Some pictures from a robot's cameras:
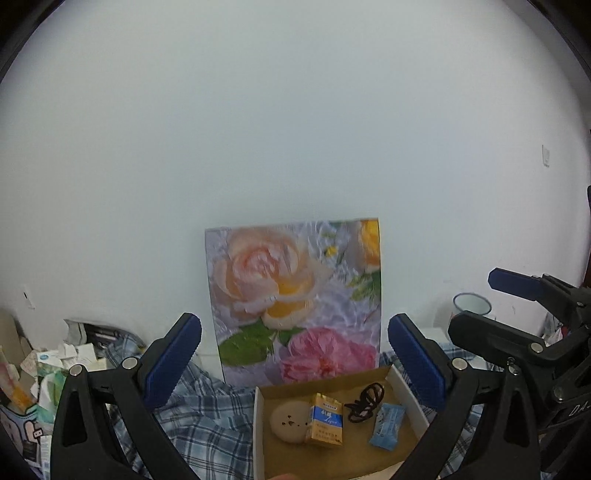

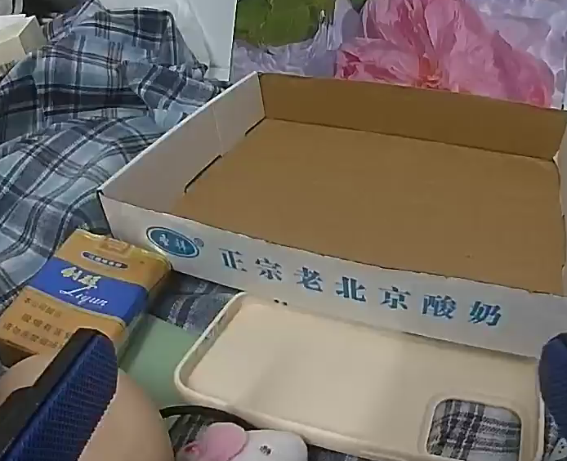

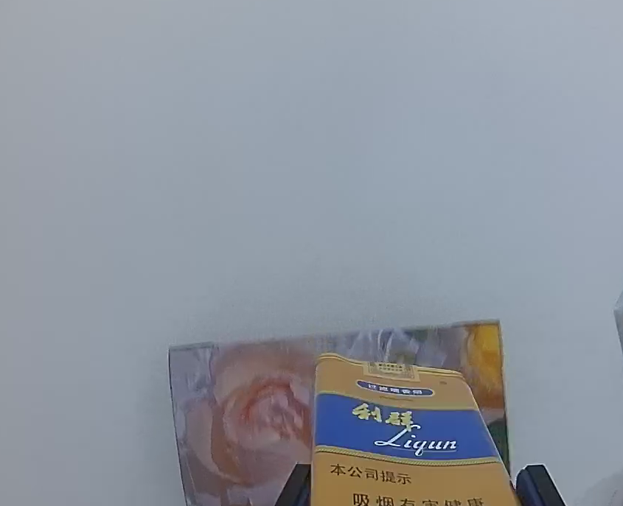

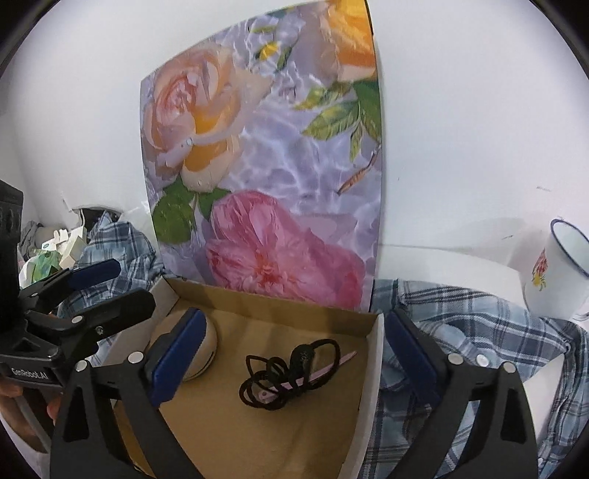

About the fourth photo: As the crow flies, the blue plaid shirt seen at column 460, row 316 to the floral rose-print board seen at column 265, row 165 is 214 millimeters.
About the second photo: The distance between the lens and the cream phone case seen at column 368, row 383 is 200 millimeters.
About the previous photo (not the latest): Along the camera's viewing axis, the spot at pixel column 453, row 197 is 425 millimeters out.
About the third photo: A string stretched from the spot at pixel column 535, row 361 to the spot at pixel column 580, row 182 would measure 209 millimeters.
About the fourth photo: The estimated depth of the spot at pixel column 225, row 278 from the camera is 257 millimeters.
